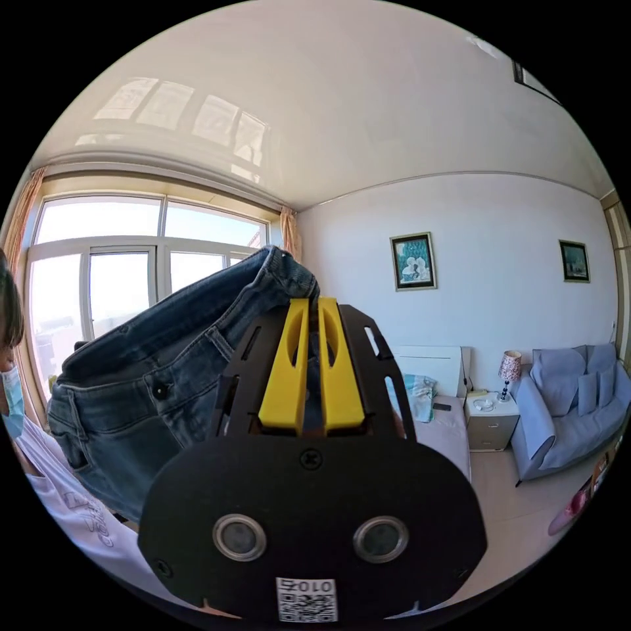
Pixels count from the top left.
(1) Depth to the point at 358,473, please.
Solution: approx. 4.2 cm
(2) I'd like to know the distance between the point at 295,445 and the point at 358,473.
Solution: approx. 2.1 cm
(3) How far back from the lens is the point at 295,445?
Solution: approx. 4.9 cm
